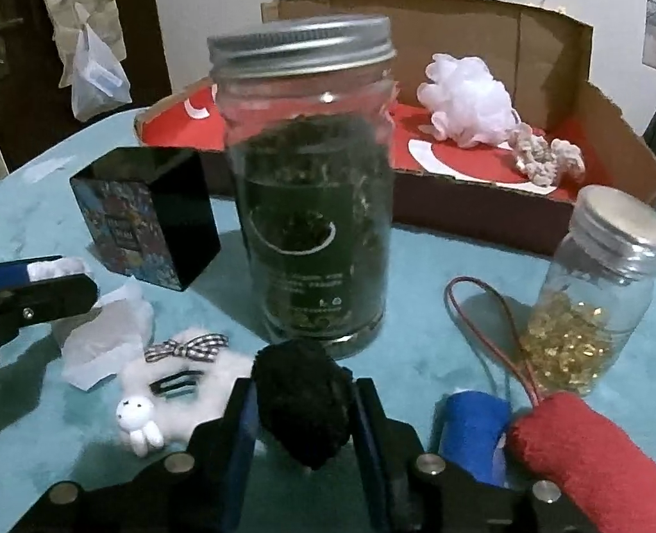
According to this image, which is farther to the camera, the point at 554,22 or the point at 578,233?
the point at 554,22

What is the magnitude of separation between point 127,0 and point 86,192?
4.768 feet

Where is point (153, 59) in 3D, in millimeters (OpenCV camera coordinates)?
(-681, -847, 1312)

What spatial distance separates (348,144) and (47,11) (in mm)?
1337

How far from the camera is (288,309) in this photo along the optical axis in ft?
0.472

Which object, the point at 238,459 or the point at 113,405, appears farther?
the point at 113,405

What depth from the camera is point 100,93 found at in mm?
991

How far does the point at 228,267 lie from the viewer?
210mm

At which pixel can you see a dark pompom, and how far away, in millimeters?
(302, 404), 101 millimeters

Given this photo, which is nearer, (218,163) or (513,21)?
(218,163)

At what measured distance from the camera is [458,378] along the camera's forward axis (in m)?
0.148

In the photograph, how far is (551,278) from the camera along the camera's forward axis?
0.129 m

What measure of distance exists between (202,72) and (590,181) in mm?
1492

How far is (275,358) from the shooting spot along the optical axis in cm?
11.2

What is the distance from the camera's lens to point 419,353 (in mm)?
159

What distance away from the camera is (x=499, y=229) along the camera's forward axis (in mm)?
206

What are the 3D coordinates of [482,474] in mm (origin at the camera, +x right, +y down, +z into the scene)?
(49, 63, 102)

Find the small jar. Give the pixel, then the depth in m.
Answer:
(597, 295), 0.108 m

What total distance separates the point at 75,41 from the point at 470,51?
119.5 cm
